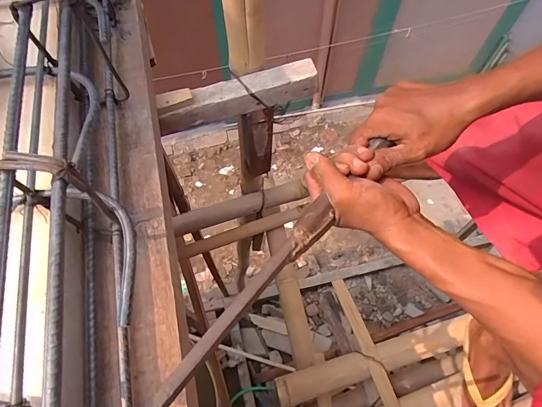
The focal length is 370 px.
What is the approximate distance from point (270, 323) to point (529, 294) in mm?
2545

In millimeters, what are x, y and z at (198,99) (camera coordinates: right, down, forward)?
(-116, -166, 586)

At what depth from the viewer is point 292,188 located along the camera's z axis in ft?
3.32

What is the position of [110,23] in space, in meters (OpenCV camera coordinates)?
(-0.262, -0.293, 0.597)

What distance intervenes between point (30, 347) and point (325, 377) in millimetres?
587

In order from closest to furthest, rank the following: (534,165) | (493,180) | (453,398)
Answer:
1. (534,165)
2. (493,180)
3. (453,398)

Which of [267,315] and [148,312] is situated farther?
[267,315]

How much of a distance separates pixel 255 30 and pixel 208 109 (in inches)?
5.56

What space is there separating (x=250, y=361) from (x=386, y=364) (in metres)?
1.91

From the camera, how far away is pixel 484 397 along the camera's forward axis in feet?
2.27

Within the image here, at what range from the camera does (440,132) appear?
0.35 m

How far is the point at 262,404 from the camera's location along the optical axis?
2410 mm

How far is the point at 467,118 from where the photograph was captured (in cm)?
34.3

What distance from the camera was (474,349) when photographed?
726 millimetres

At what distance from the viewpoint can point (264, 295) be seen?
2.80 meters

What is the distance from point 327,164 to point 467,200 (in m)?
0.41

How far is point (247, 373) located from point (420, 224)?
2.41m

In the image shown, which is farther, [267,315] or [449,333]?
[267,315]

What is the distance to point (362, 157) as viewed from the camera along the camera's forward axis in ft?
1.14

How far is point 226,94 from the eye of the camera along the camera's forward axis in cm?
59.4

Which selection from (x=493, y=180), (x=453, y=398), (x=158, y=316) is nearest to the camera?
(x=158, y=316)

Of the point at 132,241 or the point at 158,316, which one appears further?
the point at 158,316

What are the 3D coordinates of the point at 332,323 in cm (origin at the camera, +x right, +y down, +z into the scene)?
(14.3, 28.1, 85.9)
